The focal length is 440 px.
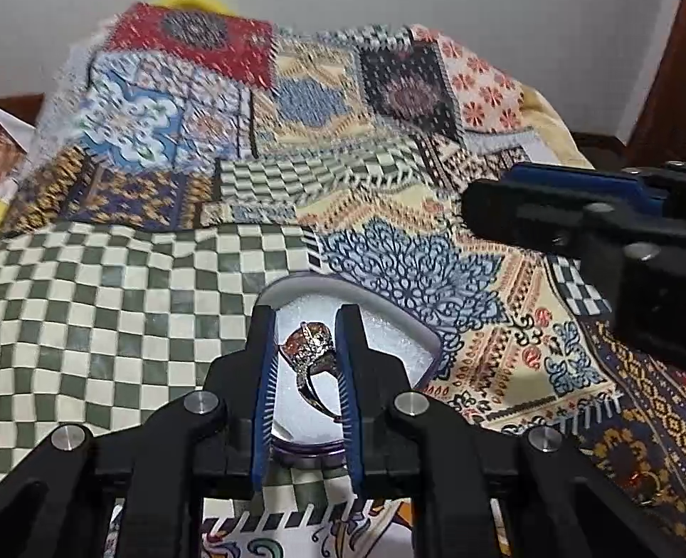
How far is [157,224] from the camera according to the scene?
0.291m

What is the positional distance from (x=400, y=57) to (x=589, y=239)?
674 mm

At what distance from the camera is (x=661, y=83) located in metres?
1.509

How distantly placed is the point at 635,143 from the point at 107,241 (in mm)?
2297

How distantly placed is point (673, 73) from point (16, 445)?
232.8cm

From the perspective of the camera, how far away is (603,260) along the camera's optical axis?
7.8cm

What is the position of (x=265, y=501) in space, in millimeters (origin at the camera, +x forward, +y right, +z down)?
(189, -34, 108)

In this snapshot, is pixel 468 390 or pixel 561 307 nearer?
pixel 468 390

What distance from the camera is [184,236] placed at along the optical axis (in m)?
0.282

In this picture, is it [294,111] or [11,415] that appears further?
[294,111]

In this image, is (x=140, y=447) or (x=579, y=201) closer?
(x=140, y=447)

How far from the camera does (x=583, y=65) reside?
61.80 inches

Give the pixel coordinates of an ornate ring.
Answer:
(312, 356)

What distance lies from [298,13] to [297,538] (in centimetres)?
139.8

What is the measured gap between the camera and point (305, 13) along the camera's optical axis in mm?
1199

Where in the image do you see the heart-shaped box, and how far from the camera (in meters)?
[408,342], 0.228 meters

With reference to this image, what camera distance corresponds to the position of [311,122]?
0.541 metres

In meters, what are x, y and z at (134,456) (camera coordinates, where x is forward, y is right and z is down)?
(0.069, -0.037, 0.034)

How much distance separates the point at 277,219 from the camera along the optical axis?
12.56 inches
